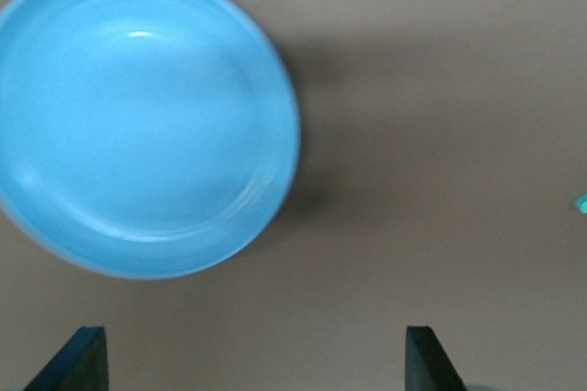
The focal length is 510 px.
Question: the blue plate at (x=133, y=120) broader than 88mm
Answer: Yes

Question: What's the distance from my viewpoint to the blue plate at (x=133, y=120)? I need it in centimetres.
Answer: 31.8

